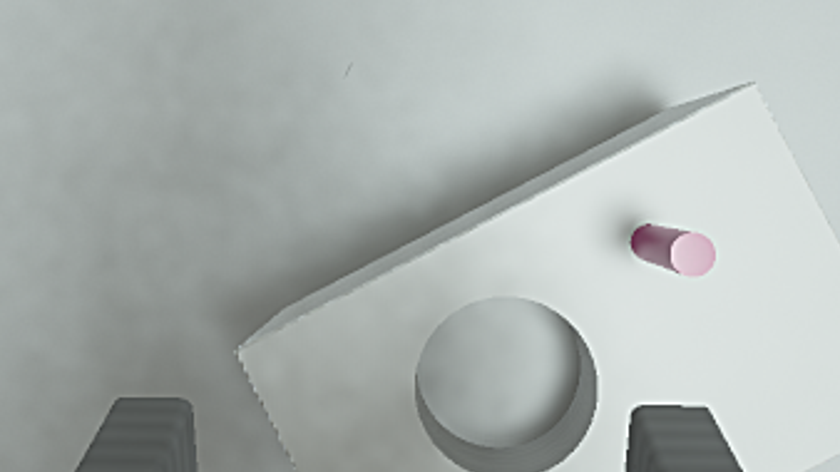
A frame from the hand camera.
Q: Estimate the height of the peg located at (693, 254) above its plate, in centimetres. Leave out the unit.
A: 3
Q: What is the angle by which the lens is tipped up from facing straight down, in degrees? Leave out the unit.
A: 3
